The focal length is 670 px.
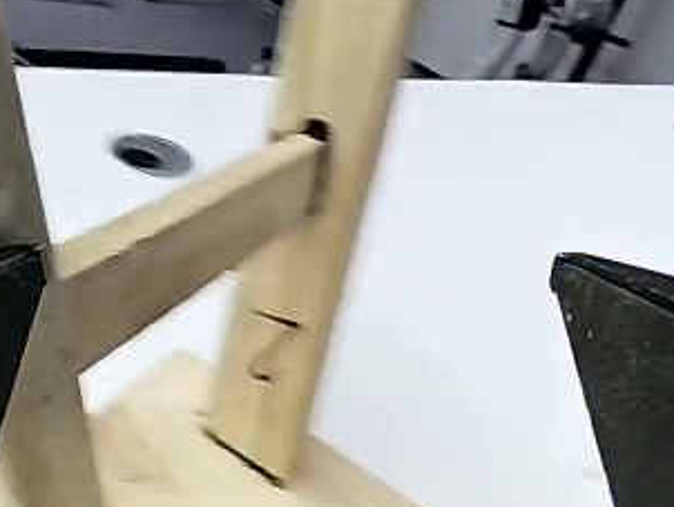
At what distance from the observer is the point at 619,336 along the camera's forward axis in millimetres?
84

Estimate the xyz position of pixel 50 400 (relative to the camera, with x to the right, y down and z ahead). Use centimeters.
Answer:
(-4.6, 2.3, 10.8)

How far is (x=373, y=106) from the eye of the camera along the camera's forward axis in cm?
17.4

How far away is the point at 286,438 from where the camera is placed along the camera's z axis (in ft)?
0.783

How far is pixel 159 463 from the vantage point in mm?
242

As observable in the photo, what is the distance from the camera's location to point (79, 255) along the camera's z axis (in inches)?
4.27

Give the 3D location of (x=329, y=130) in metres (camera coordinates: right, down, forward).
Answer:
(-0.002, -0.033, 0.182)

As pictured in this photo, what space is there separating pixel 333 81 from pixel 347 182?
1.12 inches

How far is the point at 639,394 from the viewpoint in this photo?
7.9cm

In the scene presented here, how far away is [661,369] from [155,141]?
1.407ft

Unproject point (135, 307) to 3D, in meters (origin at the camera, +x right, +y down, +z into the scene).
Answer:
(-0.037, 0.010, 0.122)

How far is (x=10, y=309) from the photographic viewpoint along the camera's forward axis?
0.081m

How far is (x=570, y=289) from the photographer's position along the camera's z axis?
0.098m

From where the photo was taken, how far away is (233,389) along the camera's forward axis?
24.0cm
